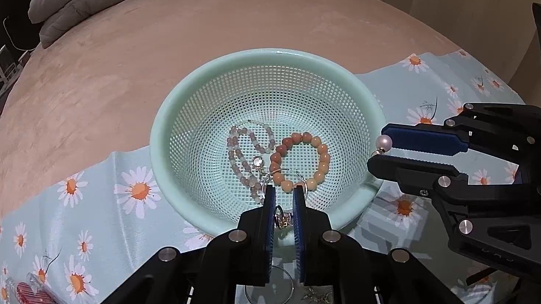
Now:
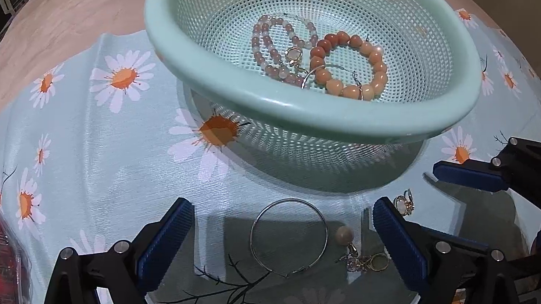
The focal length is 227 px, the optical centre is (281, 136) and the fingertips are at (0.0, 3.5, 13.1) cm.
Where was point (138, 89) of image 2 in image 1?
[153, 200]
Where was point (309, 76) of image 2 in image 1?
[269, 177]
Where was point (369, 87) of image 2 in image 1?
[313, 180]
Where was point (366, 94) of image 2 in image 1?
[311, 186]
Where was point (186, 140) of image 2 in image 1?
[195, 236]
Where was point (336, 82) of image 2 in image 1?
[287, 182]
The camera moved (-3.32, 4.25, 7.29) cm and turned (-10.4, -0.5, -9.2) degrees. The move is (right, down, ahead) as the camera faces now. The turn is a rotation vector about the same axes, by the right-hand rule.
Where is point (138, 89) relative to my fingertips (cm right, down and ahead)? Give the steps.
Match in image 1: (153, 200)
Lens distortion: too large to triangulate
Estimated depth ≈ 14.1 cm
Right of the camera ≈ -10.7 cm
Down from the camera ≈ -3.5 cm
From the fingertips = (right, down, depth) − fingertips = (-10.7, -3.5, 14.1) − (0.0, 3.5, 13.1) = (-10.7, -7.0, 1.0) cm
Is that point where the fingertips would close? no
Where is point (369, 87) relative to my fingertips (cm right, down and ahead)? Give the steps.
Match in image 1: (313, 180)
Lens distortion: too large to triangulate
Estimated depth ≈ 15.1 cm
Right of the camera ≈ 6.3 cm
Down from the camera ≈ -3.5 cm
From the fingertips = (right, down, depth) − fingertips = (6.3, -3.5, 15.1) − (0.0, 3.5, 13.1) = (6.3, -7.0, 2.0) cm
Is that point where the fingertips would close? no
